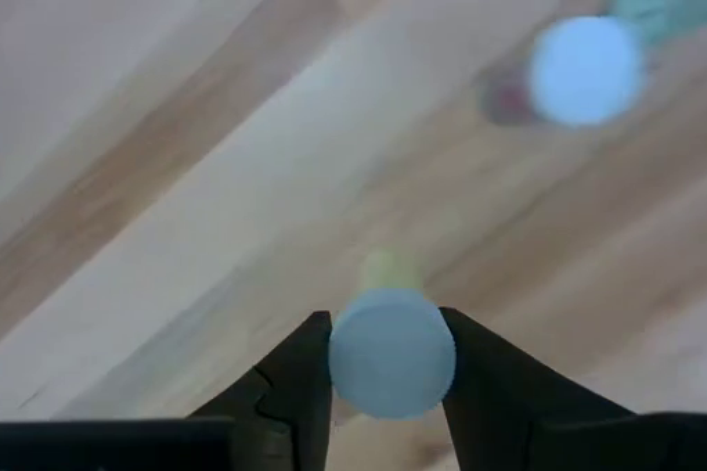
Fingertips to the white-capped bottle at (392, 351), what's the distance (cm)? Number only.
2.1
